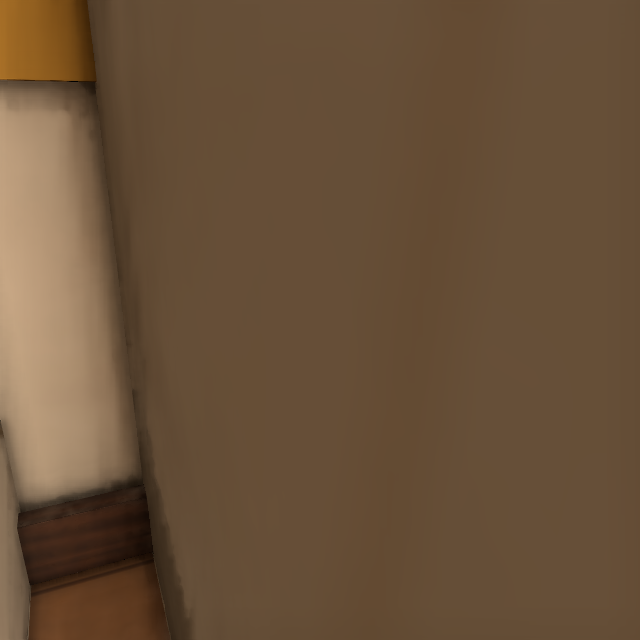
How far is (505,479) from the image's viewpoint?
3.13 inches

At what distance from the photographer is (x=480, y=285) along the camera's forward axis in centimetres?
7.9

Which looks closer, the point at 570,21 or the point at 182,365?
the point at 570,21

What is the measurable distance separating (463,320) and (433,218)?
0.02 m

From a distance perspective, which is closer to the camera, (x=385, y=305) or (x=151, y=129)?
(x=385, y=305)

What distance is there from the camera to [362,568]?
13.2 cm

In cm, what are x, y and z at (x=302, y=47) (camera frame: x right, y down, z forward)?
(-0.4, -6.0, 12.4)

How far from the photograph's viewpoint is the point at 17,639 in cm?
78.4

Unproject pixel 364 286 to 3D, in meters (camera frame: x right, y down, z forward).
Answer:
(0.009, -0.007, 0.112)

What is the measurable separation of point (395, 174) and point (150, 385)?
55.3cm

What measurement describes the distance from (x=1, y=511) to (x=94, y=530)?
19.2 centimetres

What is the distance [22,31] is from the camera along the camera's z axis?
2.291 ft

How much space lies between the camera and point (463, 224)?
81 mm

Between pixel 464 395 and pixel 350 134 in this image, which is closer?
pixel 464 395

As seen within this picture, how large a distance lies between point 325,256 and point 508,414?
0.06 m

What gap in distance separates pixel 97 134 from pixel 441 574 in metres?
0.85

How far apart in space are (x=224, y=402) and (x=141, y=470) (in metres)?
0.85

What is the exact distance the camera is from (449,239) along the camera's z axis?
0.276ft

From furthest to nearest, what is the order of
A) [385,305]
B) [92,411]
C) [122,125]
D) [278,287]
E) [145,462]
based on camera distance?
[92,411] → [145,462] → [122,125] → [278,287] → [385,305]

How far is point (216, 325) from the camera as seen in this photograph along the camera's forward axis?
9.75 inches

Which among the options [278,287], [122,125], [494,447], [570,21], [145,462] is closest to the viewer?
[570,21]

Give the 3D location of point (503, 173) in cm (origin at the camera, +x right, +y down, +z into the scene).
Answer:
(2.3, -1.9, 7.2)

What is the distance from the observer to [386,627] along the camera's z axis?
124 mm
